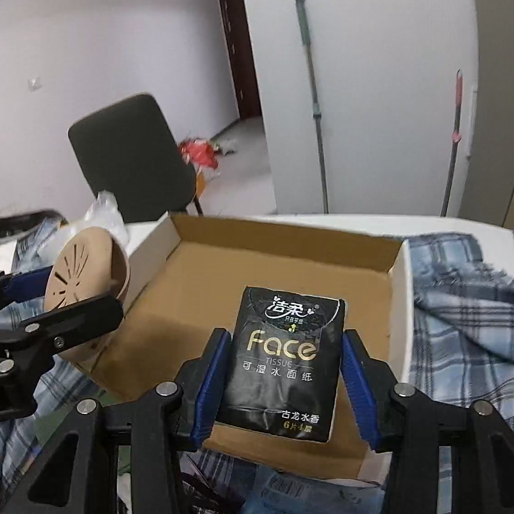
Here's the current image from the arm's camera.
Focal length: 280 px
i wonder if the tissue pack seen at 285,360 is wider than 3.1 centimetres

yes

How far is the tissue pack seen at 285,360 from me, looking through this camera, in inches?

4.2 inches

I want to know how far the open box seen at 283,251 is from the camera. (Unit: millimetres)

267 millimetres

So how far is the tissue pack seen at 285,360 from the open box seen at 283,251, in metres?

0.168 metres

